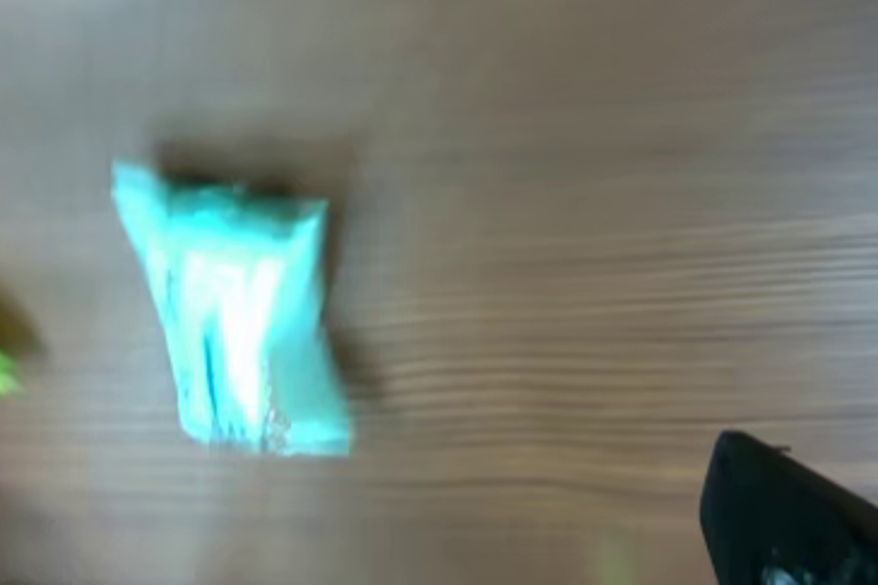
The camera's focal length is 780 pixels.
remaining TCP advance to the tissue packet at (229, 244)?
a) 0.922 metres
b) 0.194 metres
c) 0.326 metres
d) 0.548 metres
b
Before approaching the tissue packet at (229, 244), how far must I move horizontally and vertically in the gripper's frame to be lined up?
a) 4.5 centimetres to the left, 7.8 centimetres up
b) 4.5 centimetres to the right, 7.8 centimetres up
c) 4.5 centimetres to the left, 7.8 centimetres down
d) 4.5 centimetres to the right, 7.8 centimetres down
c
